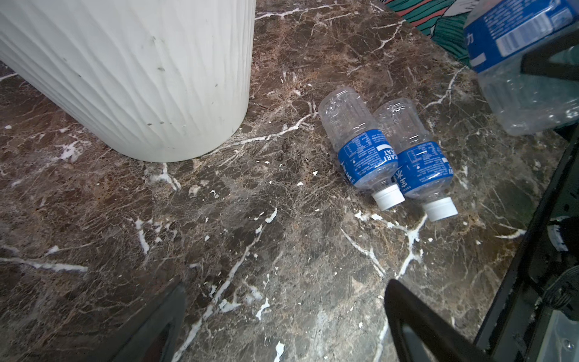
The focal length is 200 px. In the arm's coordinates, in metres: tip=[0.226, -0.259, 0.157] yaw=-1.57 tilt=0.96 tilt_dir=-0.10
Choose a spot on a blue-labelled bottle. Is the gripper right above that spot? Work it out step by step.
Blue-labelled bottle: pixel (366, 155)
Spot straight below the gripper: (262, 291)
Gap right in the image ≈ 0.117 m
Gap up in the image ≈ 0.134 m
Image right, in the arm's axes = (cos(yaw), sin(yaw)) = (cos(-1.57), sin(-1.57)) = (0.001, -1.000)
Image up, in the arm's axes = (-sin(yaw), cos(yaw)) = (1.000, 0.001)
Move = gap right × image right + gap up × image up = 0.117 × (0.001, -1.000) + 0.134 × (1.000, 0.001) = (0.134, -0.117) m
Goal = tip + move = (0.226, -0.259) + (0.134, -0.117) = (0.360, -0.376) m
Length of the move = √(0.134² + (-0.117)²) = 0.178 m
Lined up (within 0.02 m)? 0.178 ≥ 0.02, so no
